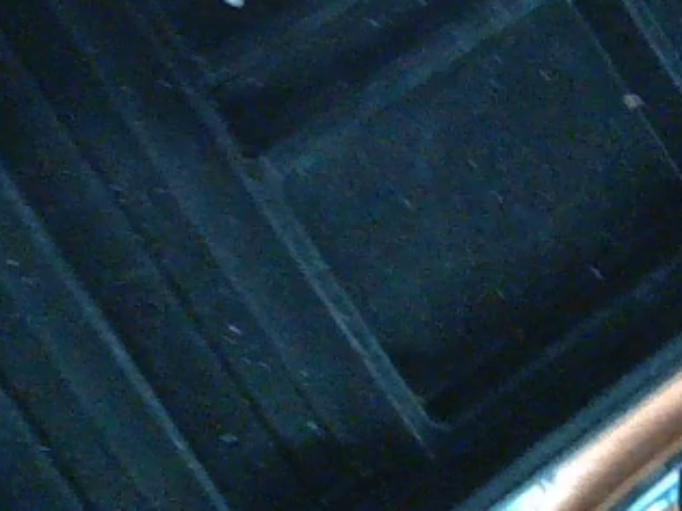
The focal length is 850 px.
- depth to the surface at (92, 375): 19.0 cm
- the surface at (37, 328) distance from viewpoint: 18.9 cm
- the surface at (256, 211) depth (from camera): 18.3 cm
